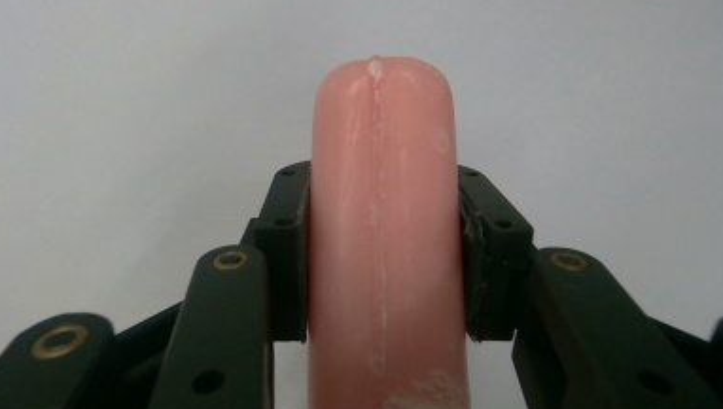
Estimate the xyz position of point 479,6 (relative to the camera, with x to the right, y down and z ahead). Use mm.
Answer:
(55, -93, 193)

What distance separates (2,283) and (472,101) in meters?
0.207

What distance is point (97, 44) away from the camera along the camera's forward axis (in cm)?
18.8

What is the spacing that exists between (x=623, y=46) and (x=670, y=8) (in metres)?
0.033

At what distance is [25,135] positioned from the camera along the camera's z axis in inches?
6.92

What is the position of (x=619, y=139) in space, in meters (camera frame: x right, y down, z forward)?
(0.110, -0.028, 0.177)

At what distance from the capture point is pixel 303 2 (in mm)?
194

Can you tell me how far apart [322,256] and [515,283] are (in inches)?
1.46

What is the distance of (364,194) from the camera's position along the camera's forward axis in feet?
0.244

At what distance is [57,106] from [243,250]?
0.530 ft

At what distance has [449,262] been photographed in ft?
0.254

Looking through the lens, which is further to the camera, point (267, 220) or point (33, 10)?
point (33, 10)

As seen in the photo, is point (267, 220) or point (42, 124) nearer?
point (267, 220)

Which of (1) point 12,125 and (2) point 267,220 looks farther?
(1) point 12,125

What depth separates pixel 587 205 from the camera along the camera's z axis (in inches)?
6.67

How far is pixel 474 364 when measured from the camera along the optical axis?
6.02 inches

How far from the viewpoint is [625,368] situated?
5.2cm
